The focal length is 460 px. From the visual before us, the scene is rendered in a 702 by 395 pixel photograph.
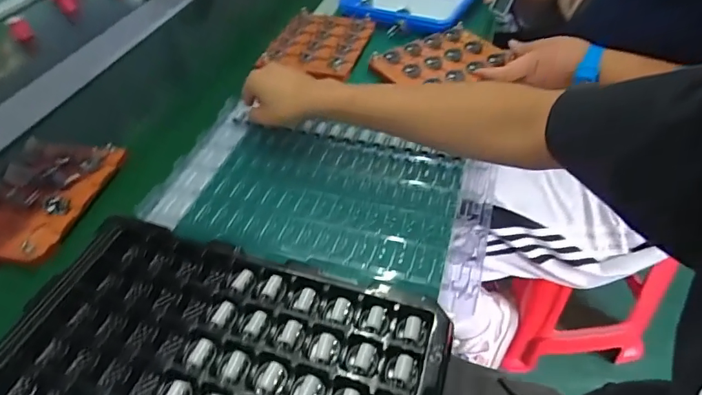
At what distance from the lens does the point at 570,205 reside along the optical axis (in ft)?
2.22

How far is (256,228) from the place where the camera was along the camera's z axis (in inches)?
19.10

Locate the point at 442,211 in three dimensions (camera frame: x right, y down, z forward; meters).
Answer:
(0.097, 0.015, 0.499)

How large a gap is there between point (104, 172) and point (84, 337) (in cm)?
25.3

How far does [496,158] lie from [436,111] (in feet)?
0.24

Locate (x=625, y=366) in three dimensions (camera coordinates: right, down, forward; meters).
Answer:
(0.634, 0.390, 1.092)

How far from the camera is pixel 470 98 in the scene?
438mm

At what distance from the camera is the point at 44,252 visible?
48.7 centimetres

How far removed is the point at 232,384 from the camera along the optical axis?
1.189 feet

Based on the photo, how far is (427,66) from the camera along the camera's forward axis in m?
0.70

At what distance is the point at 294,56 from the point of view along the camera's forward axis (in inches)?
28.55

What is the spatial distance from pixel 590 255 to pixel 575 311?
46.0cm

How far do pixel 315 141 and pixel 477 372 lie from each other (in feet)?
1.09

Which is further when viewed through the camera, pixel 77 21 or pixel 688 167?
pixel 77 21

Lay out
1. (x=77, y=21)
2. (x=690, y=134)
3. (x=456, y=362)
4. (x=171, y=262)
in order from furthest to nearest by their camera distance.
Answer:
(x=77, y=21), (x=456, y=362), (x=171, y=262), (x=690, y=134)

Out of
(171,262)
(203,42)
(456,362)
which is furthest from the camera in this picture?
(203,42)

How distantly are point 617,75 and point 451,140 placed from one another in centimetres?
32.6

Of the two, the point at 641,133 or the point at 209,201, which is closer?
the point at 641,133

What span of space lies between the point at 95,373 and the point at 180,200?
8.28 inches

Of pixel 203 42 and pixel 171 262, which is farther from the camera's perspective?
pixel 203 42

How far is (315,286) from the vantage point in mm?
419

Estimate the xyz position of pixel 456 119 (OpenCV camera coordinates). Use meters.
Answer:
(0.100, -0.074, 0.447)

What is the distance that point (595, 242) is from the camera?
0.69 meters
